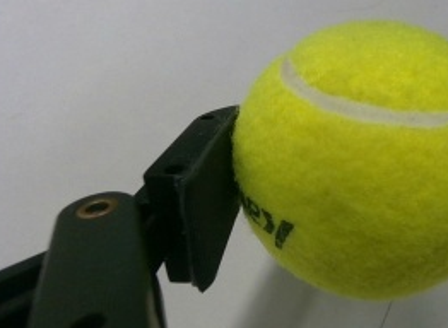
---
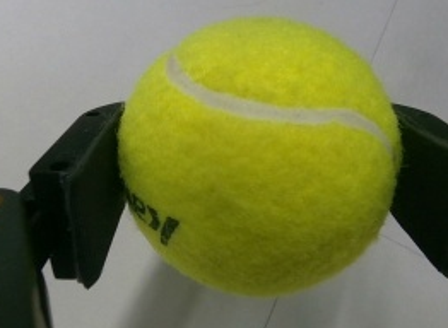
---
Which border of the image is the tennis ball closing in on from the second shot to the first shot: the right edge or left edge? right edge
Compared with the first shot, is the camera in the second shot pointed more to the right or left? right
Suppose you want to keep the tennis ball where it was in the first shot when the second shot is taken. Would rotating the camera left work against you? no
